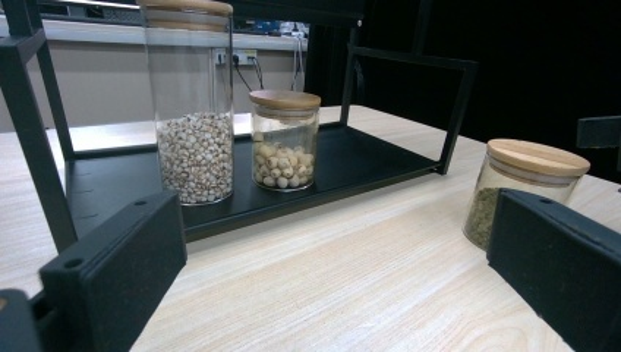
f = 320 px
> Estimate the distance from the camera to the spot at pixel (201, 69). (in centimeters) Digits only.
24.2
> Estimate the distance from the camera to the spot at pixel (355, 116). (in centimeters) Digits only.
75.1
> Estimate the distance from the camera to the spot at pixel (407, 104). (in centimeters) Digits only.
114.7
